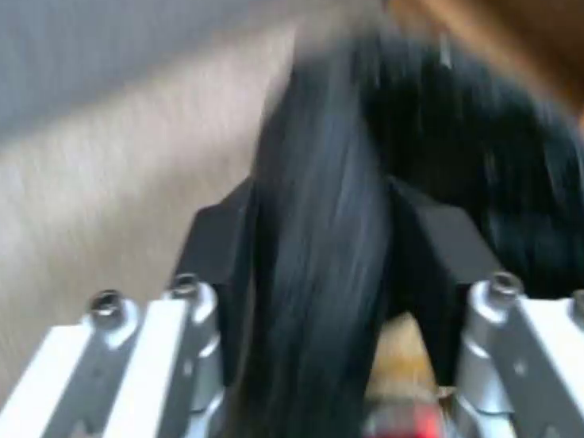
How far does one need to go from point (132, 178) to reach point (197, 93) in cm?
14.3

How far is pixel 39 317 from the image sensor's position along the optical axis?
0.342m

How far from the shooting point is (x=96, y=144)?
43.7 cm

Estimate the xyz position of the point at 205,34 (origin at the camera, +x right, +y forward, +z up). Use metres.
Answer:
(-0.126, 0.553, 0.201)

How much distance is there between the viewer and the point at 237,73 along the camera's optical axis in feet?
1.882

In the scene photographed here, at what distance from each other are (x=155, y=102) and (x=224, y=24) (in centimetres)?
15.8

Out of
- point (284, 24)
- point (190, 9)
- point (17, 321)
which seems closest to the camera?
point (17, 321)

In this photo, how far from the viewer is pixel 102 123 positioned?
451 millimetres

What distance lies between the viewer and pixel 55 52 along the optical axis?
0.380 metres

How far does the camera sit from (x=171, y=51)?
1.679 feet

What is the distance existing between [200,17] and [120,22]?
5.10 inches

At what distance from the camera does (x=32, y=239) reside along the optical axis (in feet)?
1.208

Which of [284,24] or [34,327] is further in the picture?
[284,24]

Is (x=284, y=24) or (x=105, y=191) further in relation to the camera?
(x=284, y=24)

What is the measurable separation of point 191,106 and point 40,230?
215 mm

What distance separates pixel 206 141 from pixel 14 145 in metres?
0.207

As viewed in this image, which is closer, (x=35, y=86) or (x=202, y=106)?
(x=35, y=86)

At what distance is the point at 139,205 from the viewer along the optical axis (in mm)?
425

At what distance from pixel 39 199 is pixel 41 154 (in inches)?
1.73

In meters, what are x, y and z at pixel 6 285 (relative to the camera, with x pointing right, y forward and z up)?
(-0.256, 0.344, -0.044)

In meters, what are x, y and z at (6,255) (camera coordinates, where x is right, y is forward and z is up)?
(-0.264, 0.354, -0.026)

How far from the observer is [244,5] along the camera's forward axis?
0.593 metres

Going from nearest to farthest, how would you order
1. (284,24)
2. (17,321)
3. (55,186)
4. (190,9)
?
1. (17,321)
2. (55,186)
3. (190,9)
4. (284,24)
